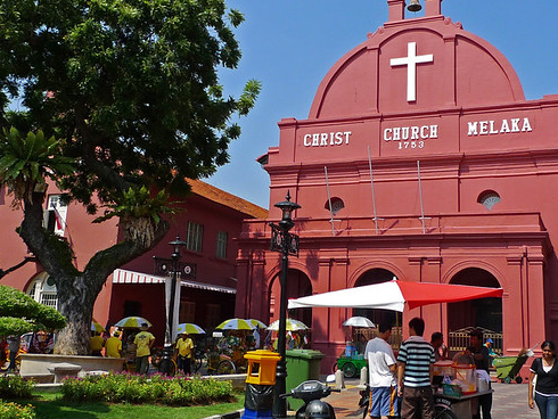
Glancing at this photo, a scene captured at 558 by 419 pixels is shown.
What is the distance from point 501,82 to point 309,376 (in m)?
18.4

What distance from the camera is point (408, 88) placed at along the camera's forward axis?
2685cm

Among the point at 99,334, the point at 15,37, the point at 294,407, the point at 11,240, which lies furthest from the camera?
the point at 11,240

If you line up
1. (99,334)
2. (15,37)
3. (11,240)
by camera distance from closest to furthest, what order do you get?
(15,37), (99,334), (11,240)

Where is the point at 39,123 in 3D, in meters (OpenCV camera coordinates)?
(-7.03, -2.55, 19.78)

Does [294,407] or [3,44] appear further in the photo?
[3,44]

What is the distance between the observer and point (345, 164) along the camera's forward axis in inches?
1061

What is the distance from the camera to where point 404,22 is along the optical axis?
91.2ft

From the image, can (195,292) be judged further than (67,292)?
Yes

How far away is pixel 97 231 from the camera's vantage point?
85.7 ft

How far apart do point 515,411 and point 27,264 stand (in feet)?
66.1

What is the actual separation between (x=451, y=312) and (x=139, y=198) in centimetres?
1200

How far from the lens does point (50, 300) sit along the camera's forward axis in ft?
85.8

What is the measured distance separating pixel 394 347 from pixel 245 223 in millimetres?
8748

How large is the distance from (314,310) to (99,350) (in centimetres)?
772

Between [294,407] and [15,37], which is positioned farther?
[15,37]

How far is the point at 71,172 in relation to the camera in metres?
18.2

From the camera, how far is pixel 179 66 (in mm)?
18338

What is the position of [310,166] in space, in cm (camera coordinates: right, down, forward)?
(135, -182, 2768)

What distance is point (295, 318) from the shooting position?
25.0m

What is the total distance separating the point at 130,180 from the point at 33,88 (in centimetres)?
382

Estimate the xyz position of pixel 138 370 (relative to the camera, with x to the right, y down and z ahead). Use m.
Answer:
(-3.50, 4.04, 16.85)

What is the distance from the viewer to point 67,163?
60.1 ft
